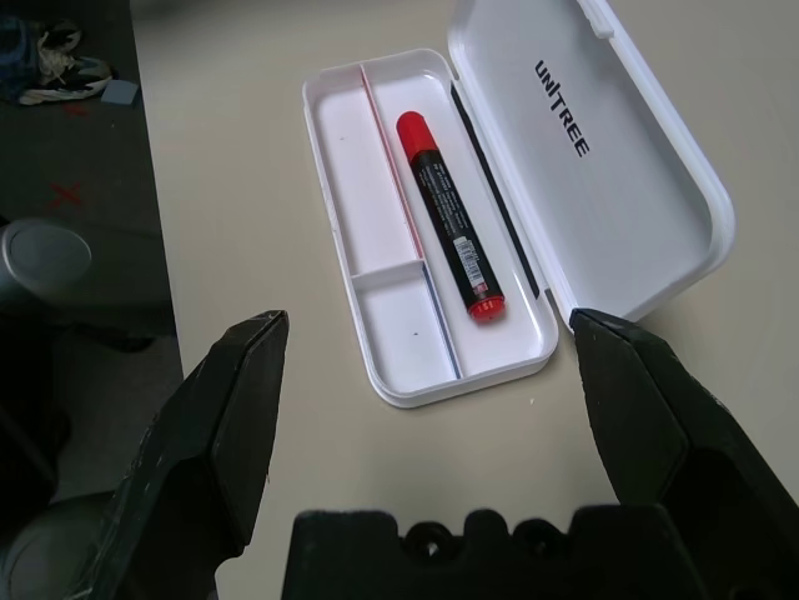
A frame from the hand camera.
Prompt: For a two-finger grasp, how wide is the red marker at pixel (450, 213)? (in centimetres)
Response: 1.7 centimetres

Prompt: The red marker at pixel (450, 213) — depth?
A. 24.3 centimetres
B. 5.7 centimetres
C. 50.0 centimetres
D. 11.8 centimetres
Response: A

